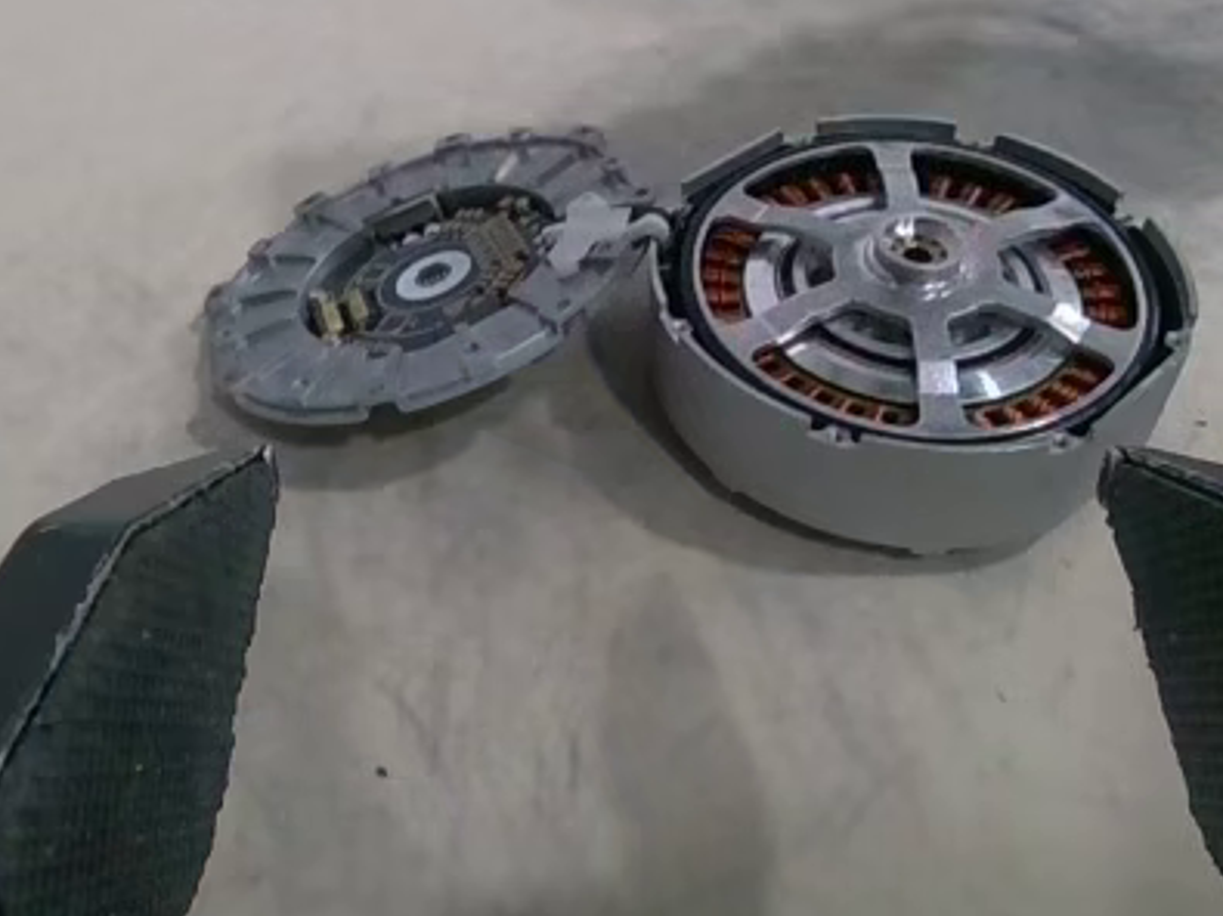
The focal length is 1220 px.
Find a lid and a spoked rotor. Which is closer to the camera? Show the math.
Lid: at (413, 280), depth ≈ 23.1 cm
Spoked rotor: at (921, 273), depth ≈ 19.7 cm
Depths: 19.7 < 23.1
Closer: spoked rotor
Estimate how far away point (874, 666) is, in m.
0.184
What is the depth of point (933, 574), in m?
0.196
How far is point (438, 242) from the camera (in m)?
0.241
